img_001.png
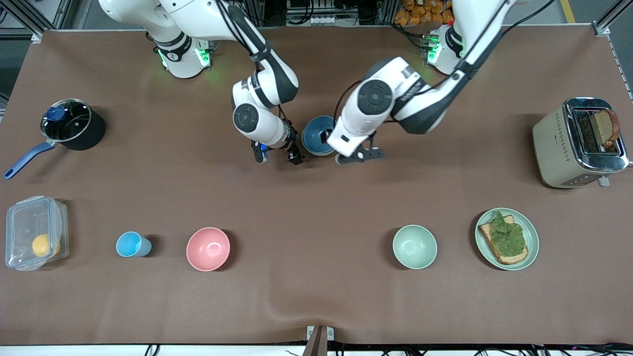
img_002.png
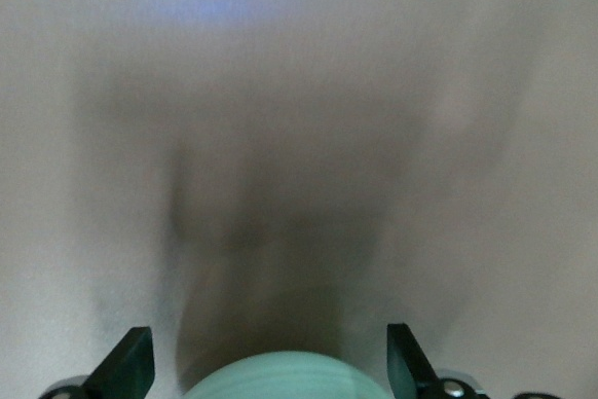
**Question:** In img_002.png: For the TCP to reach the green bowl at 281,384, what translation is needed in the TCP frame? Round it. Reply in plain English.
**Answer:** In the end effector's own frame, reaching the green bowl at 281,384 takes a move of 0.00m to the right, 0.01m down and 0.02m back.

